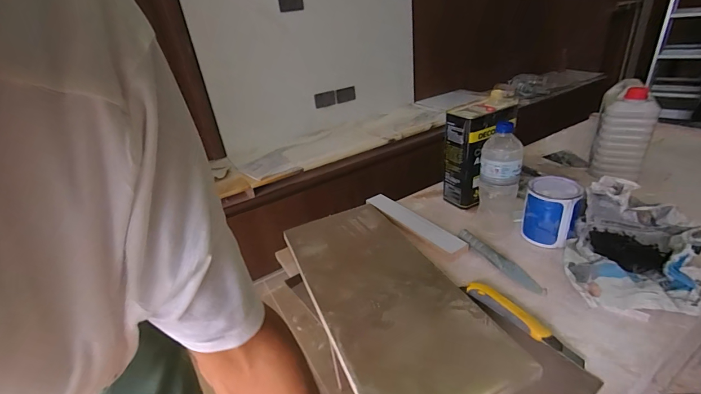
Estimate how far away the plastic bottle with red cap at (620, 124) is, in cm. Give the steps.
Edge pixels: (636, 78), (604, 175)
Physical size ≈ 28.0 cm
Apparent size = √((636 − 604)² + (175 − 78)²) = 102 px
Focal length ≈ 340 px
Distance from the camera = focal length × physical size / apparent size = 340 × 28.0 / 102 = 93.3 cm
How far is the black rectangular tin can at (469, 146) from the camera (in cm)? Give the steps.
Edge pixels: (482, 100), (475, 206)
Physical size ≈ 27.0 cm
Apparent size = √((482 − 475)² + (206 − 100)²) = 106 px
Distance from the camera = focal length × physical size / apparent size = 340 × 27.0 / 106 = 86.6 cm
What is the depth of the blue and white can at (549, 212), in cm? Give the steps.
Edge pixels: (552, 175), (552, 248)
Physical size ≈ 15.6 cm
Apparent size = 248 − 175 = 73 px
Distance from the camera = focal length × physical size / apparent size = 340 × 15.6 / 73 = 72.7 cm
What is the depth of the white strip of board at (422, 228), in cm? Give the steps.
Edge pixels: (370, 198), (461, 250)
Physical size ≈ 25.8 cm
Apparent size = √((461 − 370)² + (250 − 198)²) = 105 px
Distance from the camera = focal length × physical size / apparent size = 340 × 25.8 / 105 = 83.5 cm
